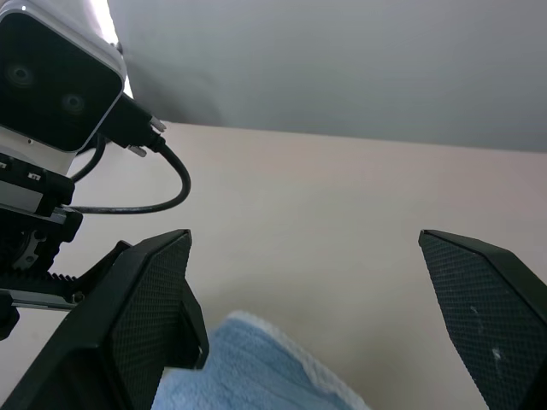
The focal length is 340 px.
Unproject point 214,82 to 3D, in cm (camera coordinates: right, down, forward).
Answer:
(-14.5, -32.3, 88.2)

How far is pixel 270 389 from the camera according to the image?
240mm

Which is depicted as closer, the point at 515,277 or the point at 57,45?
the point at 515,277

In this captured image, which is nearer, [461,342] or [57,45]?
[461,342]

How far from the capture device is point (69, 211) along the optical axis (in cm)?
13.7

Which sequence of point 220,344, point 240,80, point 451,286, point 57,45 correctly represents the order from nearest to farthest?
point 451,286 → point 57,45 → point 220,344 → point 240,80

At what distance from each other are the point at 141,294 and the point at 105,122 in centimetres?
11.2

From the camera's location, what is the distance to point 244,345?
0.27 m

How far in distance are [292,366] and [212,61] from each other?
2.606 feet

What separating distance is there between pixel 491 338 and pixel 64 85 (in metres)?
0.15

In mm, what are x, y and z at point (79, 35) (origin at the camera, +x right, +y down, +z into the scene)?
(-69, -62, 122)

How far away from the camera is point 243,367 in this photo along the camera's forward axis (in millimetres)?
253

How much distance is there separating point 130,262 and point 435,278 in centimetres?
8.0

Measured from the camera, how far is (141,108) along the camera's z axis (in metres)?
0.15

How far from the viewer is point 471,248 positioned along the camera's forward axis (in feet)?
0.26

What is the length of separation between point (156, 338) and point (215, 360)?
8.12 inches

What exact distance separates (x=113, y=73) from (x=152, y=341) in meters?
0.11

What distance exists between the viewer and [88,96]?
0.13 m

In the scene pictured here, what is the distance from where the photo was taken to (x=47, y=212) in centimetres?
13.9

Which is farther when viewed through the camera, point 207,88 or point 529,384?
point 207,88

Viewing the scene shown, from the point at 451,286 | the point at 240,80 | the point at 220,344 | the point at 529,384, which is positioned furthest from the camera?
the point at 240,80

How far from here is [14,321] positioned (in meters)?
0.14

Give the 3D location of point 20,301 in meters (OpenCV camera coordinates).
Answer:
(-0.102, 0.040, 0.136)
